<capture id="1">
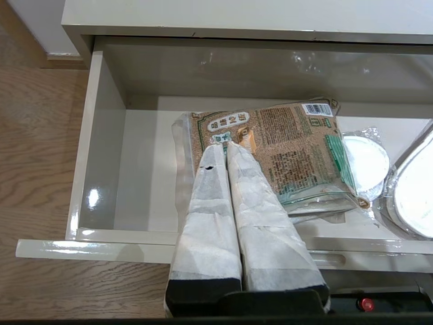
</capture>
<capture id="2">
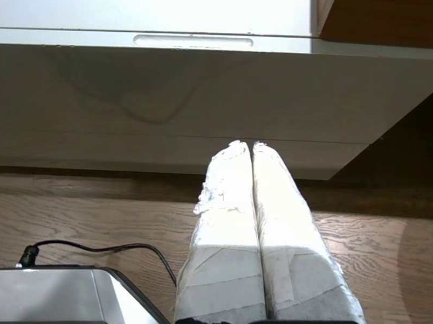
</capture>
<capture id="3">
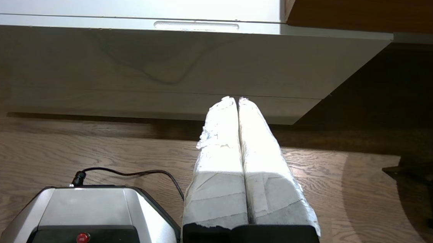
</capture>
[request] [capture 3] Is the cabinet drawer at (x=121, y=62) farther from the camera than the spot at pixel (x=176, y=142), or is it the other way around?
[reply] That would be the spot at pixel (x=176, y=142).
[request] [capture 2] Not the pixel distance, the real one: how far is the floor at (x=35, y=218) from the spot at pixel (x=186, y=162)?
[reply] Somewhere around 470 mm.
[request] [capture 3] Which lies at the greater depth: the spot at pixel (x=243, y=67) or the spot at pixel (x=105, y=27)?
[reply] It would be the spot at pixel (x=243, y=67).
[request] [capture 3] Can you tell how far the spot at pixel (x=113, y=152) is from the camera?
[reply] 912 mm.
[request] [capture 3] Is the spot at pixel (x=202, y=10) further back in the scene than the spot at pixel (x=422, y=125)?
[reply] No
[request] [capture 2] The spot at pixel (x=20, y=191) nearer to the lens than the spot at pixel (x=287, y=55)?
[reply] No
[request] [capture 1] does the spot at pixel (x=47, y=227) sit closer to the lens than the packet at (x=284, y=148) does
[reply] No
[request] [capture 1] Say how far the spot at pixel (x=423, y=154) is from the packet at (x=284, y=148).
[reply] It comes to 251 mm.
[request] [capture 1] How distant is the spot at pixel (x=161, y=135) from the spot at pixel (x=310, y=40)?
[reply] ~299 mm
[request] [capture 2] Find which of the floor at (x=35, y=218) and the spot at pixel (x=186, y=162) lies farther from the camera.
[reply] The floor at (x=35, y=218) is further.
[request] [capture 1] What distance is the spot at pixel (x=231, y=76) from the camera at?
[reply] Maybe 503 mm.
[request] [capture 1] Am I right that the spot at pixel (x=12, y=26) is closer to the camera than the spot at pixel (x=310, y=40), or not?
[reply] No
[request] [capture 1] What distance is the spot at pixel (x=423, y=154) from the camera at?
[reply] It's roughly 535 mm from the lens.
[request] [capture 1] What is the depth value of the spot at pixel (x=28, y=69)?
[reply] Somewhere near 1036 mm.
